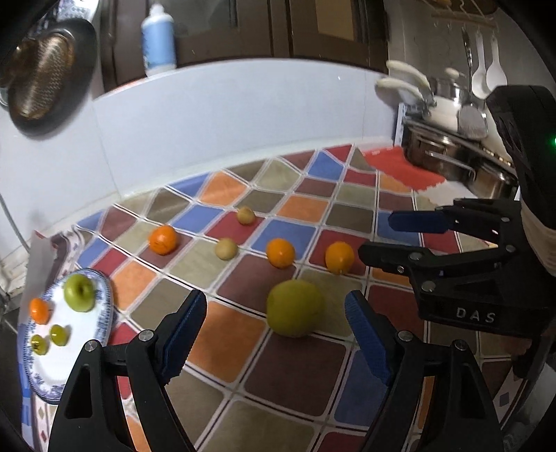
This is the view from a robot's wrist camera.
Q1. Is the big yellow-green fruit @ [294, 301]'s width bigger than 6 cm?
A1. No

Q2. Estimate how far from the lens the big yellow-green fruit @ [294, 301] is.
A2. About 15.8 cm

